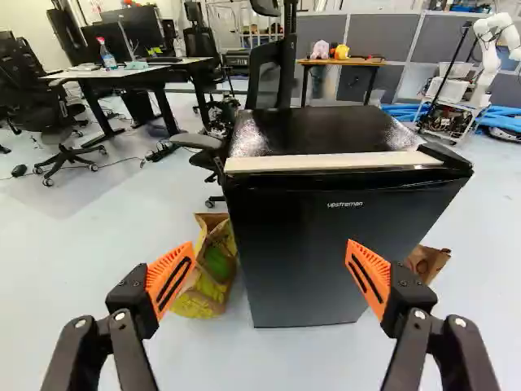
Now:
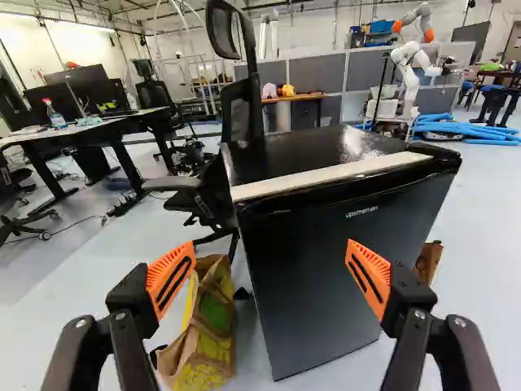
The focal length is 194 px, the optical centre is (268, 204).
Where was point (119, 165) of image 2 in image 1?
[160, 113]
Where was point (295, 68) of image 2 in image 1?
[356, 26]
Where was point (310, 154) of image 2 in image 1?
[320, 136]
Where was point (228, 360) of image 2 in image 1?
[221, 301]
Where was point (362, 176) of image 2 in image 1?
[356, 170]
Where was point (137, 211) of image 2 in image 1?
[171, 159]
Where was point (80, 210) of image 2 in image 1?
[125, 150]
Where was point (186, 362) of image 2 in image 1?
[185, 293]
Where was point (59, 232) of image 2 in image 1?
[105, 166]
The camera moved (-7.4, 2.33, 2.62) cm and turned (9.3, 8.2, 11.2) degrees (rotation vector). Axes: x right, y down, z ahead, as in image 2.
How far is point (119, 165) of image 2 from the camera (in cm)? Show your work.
Match in image 1: (160, 113)
Lens distortion: small
With the camera's turn undone = (160, 113) rotated by (-9.3, -8.2, -11.2) degrees = (114, 168)
Parallax in x = 114 - 119 = -5 px, too small to triangulate
Depth by eye ≈ 305.2 cm
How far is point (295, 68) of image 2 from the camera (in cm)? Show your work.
Match in image 1: (356, 26)
Lens distortion: small
With the camera's turn undone = (356, 26) rotated by (-9.3, -8.2, -11.2) degrees = (289, 73)
Parallax in x = 289 - 295 = -6 px, too small to triangulate
Depth by eye ≈ 281.5 cm
